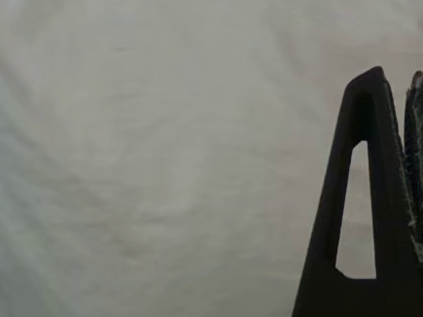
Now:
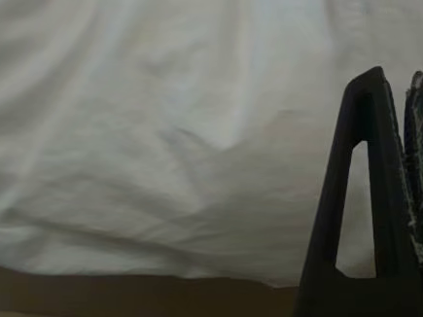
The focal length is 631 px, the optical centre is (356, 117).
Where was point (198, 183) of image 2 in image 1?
out of view
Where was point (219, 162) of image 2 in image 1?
out of view
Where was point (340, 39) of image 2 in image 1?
out of view
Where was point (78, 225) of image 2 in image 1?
out of view
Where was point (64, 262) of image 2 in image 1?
out of view
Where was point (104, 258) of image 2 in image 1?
out of view
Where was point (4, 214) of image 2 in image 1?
out of view
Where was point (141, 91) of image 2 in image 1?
out of view
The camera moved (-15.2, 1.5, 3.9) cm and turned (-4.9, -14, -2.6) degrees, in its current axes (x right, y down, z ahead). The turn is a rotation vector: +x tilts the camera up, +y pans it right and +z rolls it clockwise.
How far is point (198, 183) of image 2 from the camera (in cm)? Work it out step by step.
Match in image 1: out of view, so can't triangulate
Estimated depth ≈ 42.2 cm
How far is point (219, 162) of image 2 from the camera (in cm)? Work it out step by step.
Match in image 1: out of view, so can't triangulate
Estimated depth ≈ 41.4 cm
